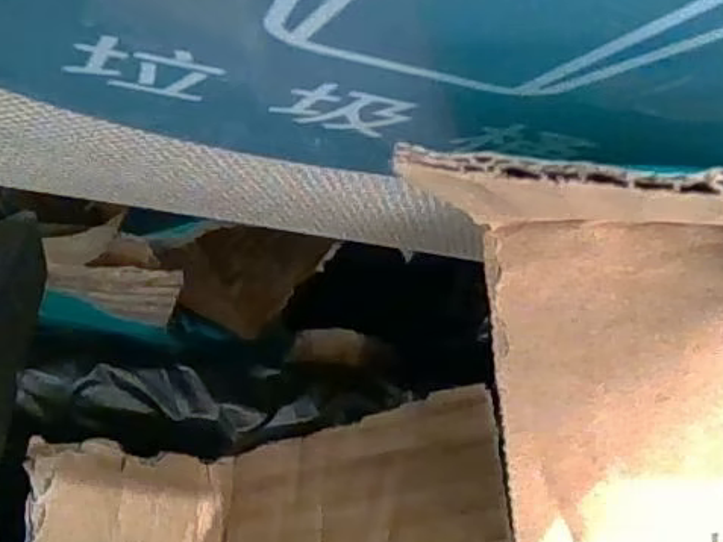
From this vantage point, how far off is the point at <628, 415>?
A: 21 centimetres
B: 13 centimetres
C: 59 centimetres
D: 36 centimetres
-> B
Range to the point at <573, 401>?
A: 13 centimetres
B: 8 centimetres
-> A
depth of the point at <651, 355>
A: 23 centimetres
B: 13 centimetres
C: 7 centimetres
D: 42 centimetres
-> B
